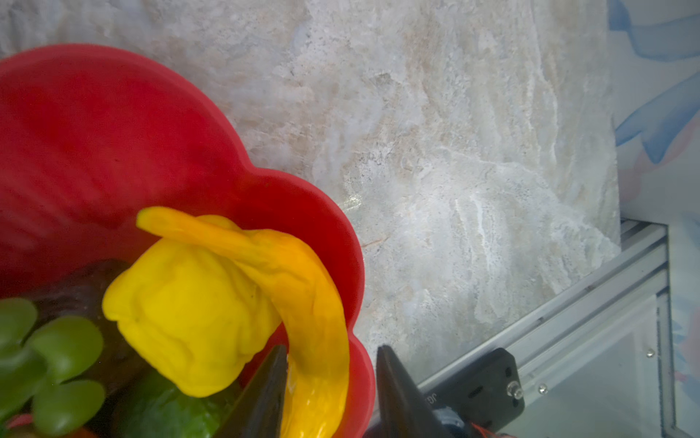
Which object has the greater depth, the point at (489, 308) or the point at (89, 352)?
I think the point at (489, 308).
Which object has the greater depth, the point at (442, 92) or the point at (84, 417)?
I think the point at (442, 92).
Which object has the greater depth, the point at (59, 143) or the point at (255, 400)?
I think the point at (59, 143).
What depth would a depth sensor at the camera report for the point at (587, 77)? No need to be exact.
It's about 198 millimetres away.
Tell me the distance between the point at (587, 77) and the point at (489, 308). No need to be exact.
I get 193 millimetres.
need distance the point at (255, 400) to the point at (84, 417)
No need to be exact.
76 millimetres or so.
